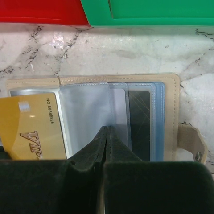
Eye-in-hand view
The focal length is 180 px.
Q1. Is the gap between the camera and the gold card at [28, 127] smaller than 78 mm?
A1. no

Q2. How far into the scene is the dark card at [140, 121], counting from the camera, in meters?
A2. 0.140 m

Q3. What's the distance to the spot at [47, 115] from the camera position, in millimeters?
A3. 161 mm

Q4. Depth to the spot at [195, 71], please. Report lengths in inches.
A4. 5.0 in

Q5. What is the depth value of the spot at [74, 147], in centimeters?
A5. 16.6 cm

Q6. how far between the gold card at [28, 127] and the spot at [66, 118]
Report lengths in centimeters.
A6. 3.7 cm

